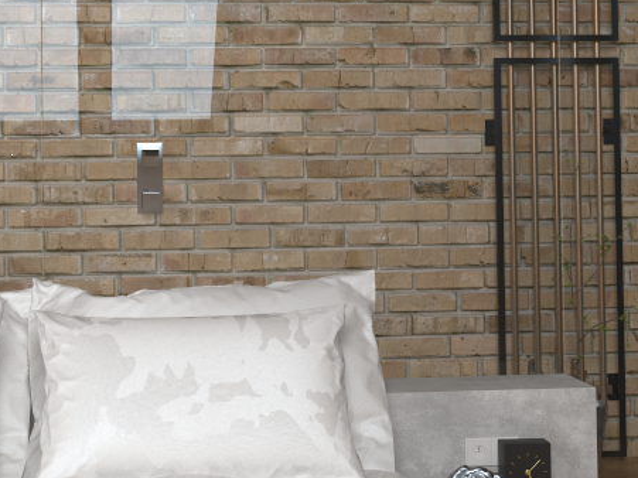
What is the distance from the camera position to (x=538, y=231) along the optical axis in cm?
351

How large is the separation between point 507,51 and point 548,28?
0.43ft

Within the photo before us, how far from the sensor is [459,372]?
349 centimetres

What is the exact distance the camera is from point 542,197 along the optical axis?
3505 millimetres

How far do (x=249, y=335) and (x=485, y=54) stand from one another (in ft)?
3.67

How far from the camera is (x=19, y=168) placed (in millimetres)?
3247

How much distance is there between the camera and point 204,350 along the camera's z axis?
9.23 ft

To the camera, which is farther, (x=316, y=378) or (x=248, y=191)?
(x=248, y=191)

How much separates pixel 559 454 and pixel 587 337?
1.31 m

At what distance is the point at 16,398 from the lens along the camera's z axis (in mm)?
2937

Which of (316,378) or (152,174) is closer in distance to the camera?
(316,378)

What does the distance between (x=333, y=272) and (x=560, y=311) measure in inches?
25.1

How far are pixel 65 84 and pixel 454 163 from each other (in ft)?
3.52

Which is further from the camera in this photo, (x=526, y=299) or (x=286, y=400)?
(x=526, y=299)

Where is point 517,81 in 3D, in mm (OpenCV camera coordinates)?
(539, -432, 3471)

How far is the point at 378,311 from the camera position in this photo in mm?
3442

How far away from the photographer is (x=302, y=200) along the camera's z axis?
11.1ft

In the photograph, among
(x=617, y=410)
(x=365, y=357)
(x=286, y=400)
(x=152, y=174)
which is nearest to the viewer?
(x=286, y=400)

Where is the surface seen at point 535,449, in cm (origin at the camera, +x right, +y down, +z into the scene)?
(53, 52, 323)

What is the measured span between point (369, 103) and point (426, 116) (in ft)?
0.52

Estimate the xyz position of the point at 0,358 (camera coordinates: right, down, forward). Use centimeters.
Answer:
(-76, 29, 296)

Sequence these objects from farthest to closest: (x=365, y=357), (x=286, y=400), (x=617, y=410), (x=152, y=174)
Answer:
(x=617, y=410), (x=152, y=174), (x=365, y=357), (x=286, y=400)

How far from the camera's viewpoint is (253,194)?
3.36 metres
